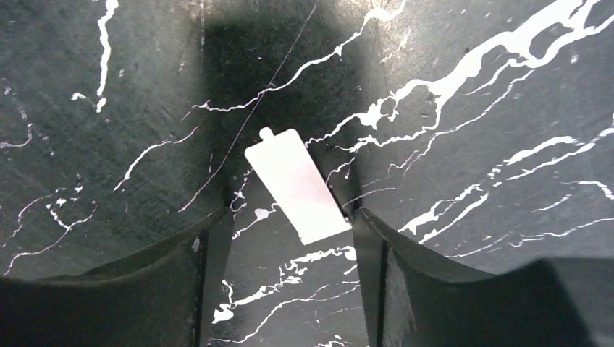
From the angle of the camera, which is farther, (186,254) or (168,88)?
(168,88)

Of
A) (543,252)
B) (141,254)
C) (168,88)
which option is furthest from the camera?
(543,252)

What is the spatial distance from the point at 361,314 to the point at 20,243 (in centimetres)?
19.8

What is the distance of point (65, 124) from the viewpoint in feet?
0.405

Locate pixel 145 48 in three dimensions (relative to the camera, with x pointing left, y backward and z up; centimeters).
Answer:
(5.6, -10.8, 4.5)

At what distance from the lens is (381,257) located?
0.090m

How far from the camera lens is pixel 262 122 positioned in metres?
0.125

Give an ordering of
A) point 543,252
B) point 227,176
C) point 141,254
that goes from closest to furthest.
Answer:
point 141,254 < point 227,176 < point 543,252

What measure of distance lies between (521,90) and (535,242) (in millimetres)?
95

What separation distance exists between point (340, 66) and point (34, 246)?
0.589 ft

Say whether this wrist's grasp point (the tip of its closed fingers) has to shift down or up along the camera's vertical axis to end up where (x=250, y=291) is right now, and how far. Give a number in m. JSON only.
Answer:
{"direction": "down", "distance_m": 0.052}

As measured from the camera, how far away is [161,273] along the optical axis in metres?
0.075

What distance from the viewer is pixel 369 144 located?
0.434 ft

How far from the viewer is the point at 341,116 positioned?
0.409ft

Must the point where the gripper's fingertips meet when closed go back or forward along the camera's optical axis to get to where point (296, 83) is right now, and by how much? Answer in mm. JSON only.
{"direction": "back", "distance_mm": 33}

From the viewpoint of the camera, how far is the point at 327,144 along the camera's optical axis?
0.132 m

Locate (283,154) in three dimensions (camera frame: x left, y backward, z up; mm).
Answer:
(10, -133, 9)

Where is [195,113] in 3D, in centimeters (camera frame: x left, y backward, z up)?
(4.4, -12.2, 2.5)

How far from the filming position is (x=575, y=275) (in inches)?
1.31

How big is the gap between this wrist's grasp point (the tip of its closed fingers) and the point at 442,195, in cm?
7.3

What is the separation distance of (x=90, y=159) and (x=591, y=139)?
216mm

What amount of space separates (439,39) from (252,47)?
0.065 metres

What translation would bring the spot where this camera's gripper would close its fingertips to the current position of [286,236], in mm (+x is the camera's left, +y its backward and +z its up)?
(3, -13, -13)

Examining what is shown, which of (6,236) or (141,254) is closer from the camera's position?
(141,254)

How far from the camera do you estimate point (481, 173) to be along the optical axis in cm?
14.2

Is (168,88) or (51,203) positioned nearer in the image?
(168,88)
